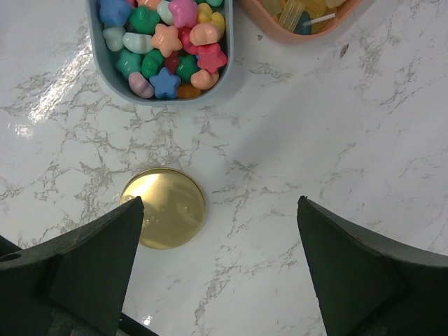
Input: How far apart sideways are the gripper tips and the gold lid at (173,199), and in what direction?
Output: 5 cm to the left
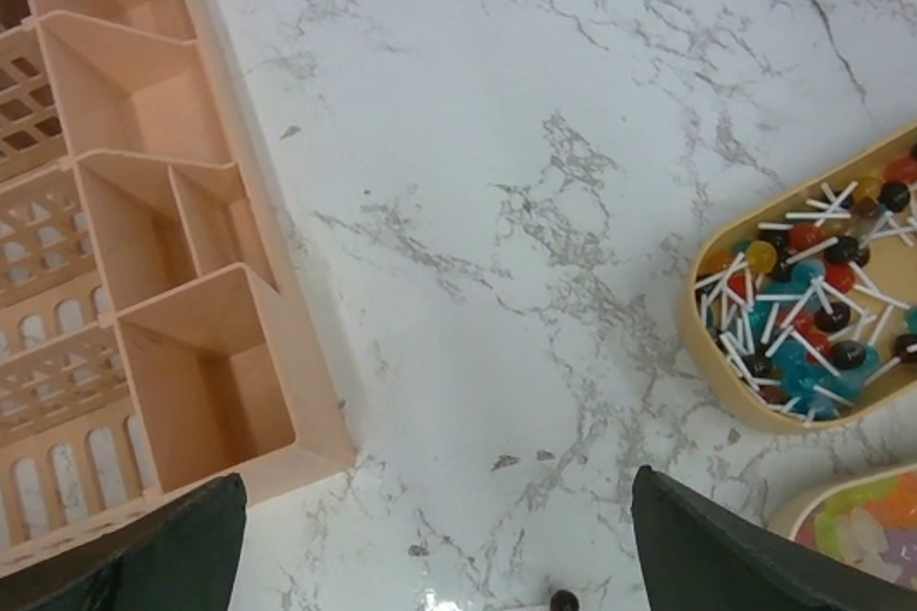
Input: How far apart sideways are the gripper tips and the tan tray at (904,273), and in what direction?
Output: 23 cm to the right
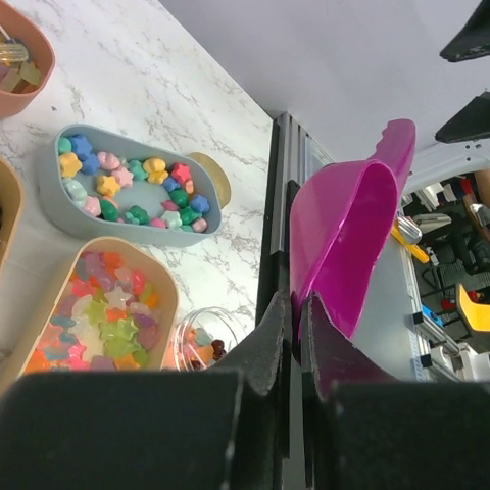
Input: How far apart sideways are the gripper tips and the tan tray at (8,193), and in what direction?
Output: 22 cm to the left
